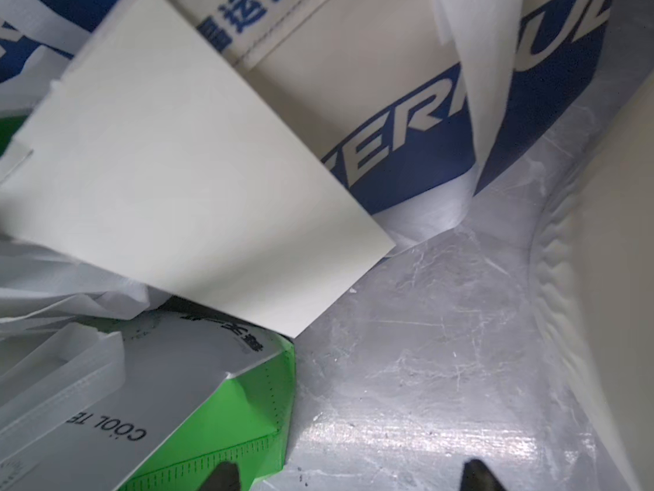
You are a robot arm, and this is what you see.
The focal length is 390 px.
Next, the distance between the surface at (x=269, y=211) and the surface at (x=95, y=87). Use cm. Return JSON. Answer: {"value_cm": 6.3}
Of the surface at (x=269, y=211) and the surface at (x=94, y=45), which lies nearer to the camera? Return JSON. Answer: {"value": "surface at (x=94, y=45)"}
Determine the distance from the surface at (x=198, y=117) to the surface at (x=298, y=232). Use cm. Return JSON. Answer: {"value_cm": 6.1}
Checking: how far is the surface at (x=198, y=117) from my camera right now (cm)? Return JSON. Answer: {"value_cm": 10.5}
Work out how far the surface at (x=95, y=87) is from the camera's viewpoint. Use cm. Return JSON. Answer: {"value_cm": 9.0}
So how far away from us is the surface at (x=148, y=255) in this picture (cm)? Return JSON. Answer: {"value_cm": 13.0}
